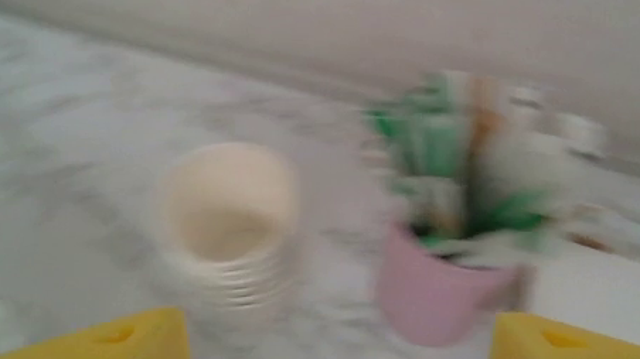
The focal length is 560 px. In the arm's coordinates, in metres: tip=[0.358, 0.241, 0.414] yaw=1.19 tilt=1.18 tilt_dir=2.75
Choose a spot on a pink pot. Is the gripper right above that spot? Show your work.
Pink pot: at (443, 281)
Spot straight below the gripper: below the picture
Gap right in the picture ~ 0.076 m
Gap up in the picture ~ 0.136 m
Picture right, in the arm's axes = (cos(yaw), sin(yaw)) = (cos(1.19), sin(1.19)) = (0.372, 0.928)
Picture up, in the arm's axes = (-sin(yaw), cos(yaw)) = (-0.928, 0.372)
Move = gap right * picture right + gap up * picture up = 0.076 * (0.372, 0.928) + 0.136 * (-0.928, 0.372) = (-0.098, 0.121) m
Goal = tip + move = (0.358, 0.241) + (-0.098, 0.121) = (0.260, 0.362) m
Length of the move = sqrt((-0.098)**2 + 0.121**2) = 0.156 m
Lined up (within 0.02 m)? 0.156 >= 0.02, so no
